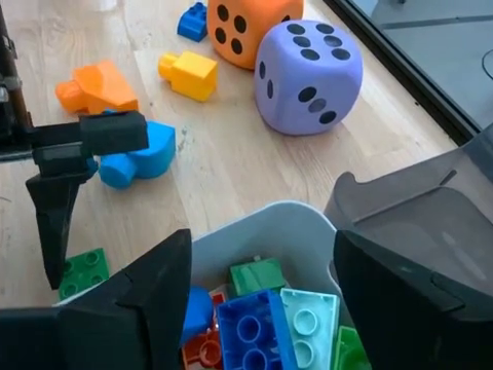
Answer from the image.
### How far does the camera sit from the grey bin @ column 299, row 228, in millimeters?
199 mm, roughly.

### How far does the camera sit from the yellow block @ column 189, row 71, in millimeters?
318 mm, roughly.

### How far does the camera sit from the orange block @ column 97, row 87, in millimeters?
290 mm, roughly.

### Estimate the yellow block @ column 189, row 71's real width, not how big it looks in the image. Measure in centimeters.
Just about 4.1 cm.

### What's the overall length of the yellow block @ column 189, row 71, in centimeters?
It's about 6.2 cm long.

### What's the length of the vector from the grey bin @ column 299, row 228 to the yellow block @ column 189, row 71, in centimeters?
Approximately 19.8 cm.

